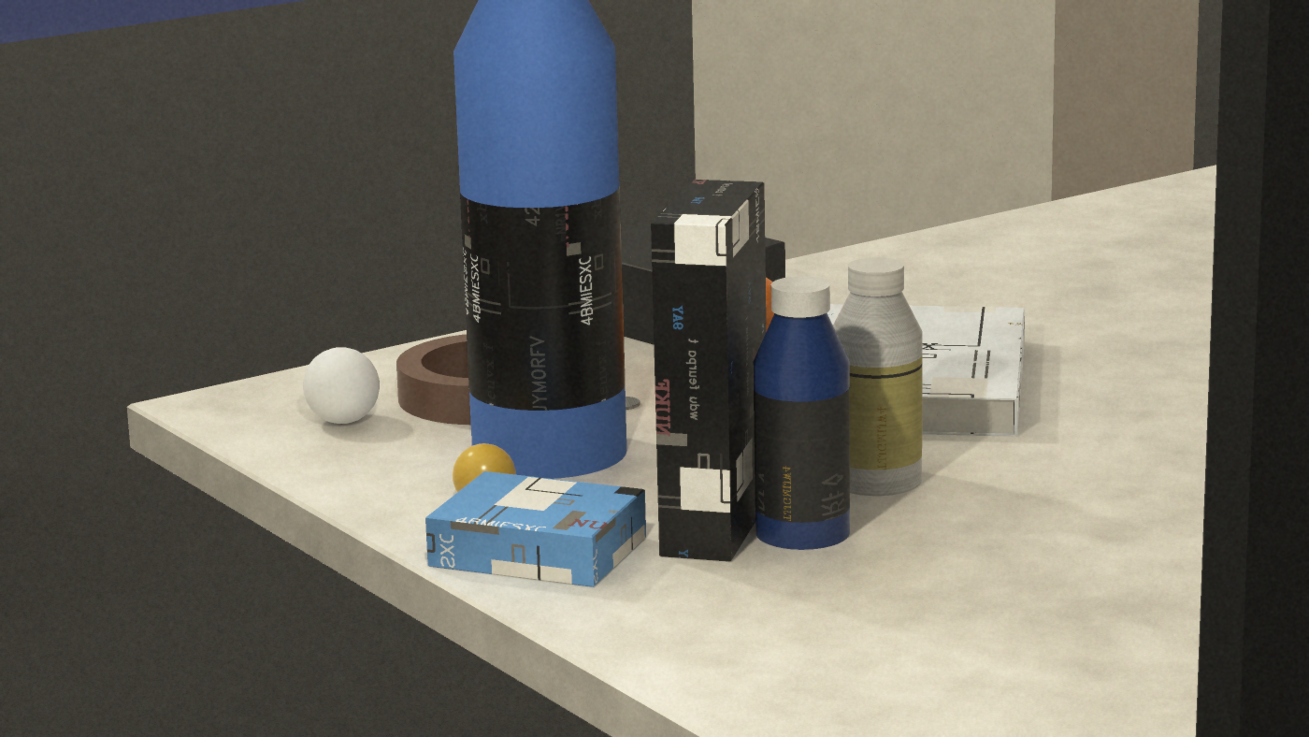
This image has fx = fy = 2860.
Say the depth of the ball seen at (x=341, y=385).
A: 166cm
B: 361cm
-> A
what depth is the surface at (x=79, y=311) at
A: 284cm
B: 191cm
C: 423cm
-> C
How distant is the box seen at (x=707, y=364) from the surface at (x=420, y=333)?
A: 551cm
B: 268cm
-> B
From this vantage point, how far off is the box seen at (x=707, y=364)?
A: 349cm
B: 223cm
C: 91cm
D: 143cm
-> D
